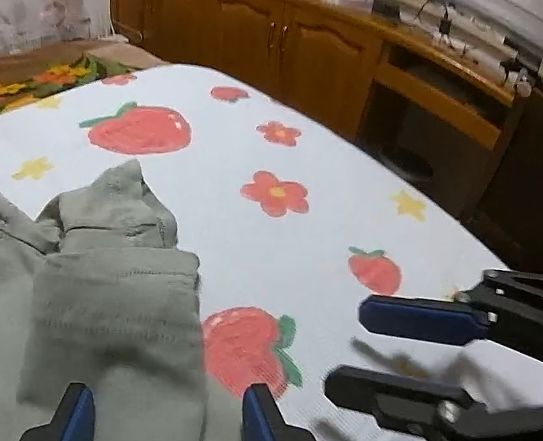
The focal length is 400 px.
Q: Say the depth of the wooden cabinet at pixel (271, 27).
A: Around 134.1 centimeters.
Q: Say the depth of the bed at pixel (340, 199).
A: Around 27.4 centimeters.
Q: Say the depth of the surface at (253, 163).
A: Around 28.1 centimeters.
Q: Say the depth of the surface at (391, 301).
A: Around 17.3 centimeters.
Q: Say the depth of the surface at (10, 29).
A: Around 143.3 centimeters.
Q: Say the depth of the surface at (176, 210).
A: Around 22.6 centimeters.
Q: Is the surface at (48, 11) nearer to the point the photo was taken from than the surface at (496, 337)?
A: No
